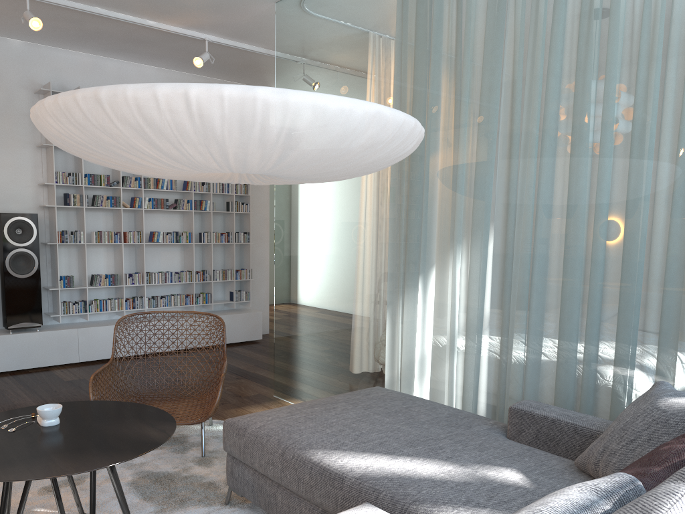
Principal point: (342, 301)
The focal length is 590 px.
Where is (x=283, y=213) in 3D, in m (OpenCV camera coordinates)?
(-0.42, -0.62, 4.17)

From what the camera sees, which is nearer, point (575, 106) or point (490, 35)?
point (575, 106)

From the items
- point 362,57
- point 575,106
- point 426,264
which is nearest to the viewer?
point 575,106

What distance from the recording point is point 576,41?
2462 millimetres

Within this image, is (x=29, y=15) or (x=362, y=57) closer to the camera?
(x=362, y=57)

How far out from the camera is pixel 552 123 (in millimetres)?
2572

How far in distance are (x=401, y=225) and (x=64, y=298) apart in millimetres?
3660

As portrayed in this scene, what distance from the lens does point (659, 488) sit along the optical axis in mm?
975

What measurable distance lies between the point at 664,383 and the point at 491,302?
3.16 feet

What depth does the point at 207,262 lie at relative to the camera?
624 cm

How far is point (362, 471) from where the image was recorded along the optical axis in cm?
204

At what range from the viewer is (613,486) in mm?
1044

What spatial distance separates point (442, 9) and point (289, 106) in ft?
5.64

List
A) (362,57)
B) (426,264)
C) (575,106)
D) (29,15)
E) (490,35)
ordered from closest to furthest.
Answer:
1. (575,106)
2. (490,35)
3. (426,264)
4. (362,57)
5. (29,15)

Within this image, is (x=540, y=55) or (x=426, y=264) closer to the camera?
(x=540, y=55)

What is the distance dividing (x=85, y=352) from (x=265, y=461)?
3567mm

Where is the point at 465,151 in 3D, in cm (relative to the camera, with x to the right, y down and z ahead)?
(61, -74, 293)

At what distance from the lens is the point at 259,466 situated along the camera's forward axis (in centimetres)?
240

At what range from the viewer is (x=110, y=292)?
5.75 meters

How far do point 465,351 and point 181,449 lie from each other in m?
1.66

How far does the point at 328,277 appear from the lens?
3.83 metres

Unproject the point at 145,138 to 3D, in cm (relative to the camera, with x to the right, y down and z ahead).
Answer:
(-60, -49, 179)

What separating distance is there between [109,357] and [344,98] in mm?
4417
